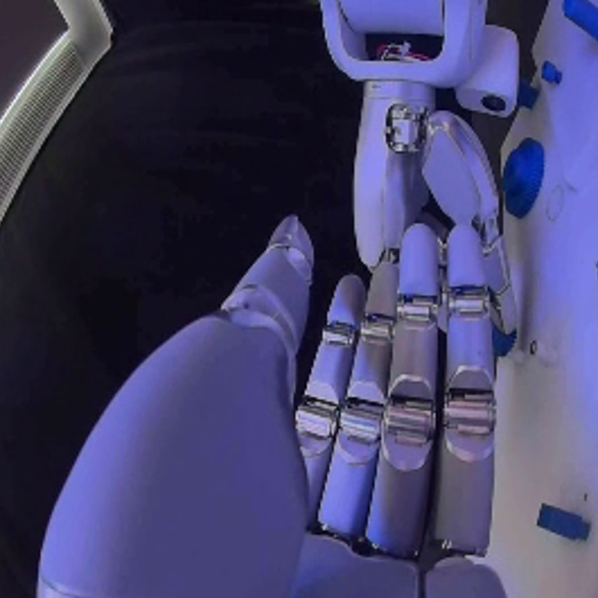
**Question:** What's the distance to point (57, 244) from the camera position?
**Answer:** 0.743 m.

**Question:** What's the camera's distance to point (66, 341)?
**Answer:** 0.661 m.

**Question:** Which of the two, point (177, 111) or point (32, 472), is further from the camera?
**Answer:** Point (177, 111).

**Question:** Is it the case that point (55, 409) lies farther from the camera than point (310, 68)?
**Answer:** No.

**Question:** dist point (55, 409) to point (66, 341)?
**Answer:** 0.150 m.

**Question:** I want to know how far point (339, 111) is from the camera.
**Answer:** 0.816 m.

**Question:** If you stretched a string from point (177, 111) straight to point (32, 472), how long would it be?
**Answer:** 0.945 m.

